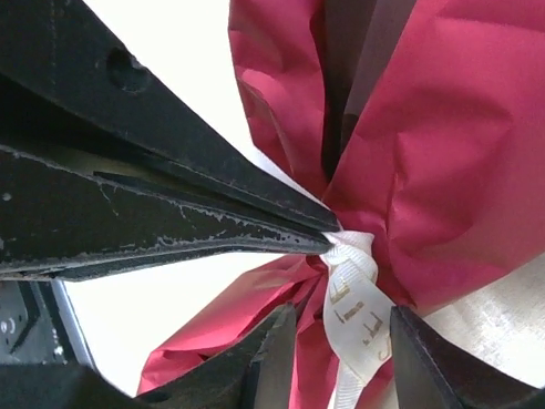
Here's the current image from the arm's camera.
Which is closer to where the photo was taken from, point (20, 73) or point (366, 286)? point (20, 73)
Order point (132, 345) and point (513, 302) by distance to the camera: which is closest? point (513, 302)
Between point (20, 73) and point (24, 334), how far is it? Answer in inches. 17.6 inches
Need depth of point (428, 177) from the camera. Answer in inches. 4.8 inches
